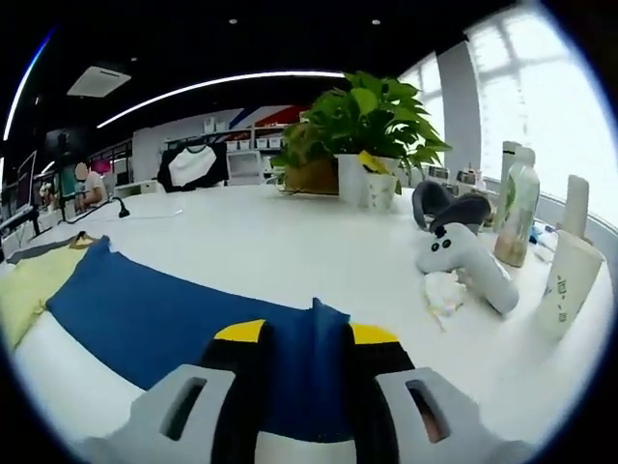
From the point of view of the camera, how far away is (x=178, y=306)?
128 millimetres

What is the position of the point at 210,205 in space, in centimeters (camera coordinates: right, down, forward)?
(-26.1, -7.1, 50.5)

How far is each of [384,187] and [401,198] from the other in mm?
292

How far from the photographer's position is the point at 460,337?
0.319 ft

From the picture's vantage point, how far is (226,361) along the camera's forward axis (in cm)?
6.5

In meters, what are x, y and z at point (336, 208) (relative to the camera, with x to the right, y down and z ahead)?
(0.070, -0.055, 0.474)

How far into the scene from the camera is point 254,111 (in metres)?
4.57

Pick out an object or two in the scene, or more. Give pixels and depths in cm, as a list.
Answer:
- potted plant (372, 126): 40.0 cm
- blue sleeve (164, 309): 12.2 cm
- white hand controller (473, 266): 13.5 cm
- crumpled tissue (446, 290): 13.2 cm

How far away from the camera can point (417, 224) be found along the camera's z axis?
0.35 meters

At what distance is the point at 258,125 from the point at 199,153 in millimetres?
4403

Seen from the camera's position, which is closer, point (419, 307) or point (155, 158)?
point (419, 307)

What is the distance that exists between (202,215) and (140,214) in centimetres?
24.5

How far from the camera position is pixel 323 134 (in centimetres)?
47.6

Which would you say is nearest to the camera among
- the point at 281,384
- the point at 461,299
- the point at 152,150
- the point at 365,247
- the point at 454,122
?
the point at 281,384

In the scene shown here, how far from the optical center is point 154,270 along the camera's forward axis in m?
0.17

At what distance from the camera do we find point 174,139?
457.0 cm

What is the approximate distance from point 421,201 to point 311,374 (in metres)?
0.37

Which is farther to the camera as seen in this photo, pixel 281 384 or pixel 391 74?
pixel 391 74
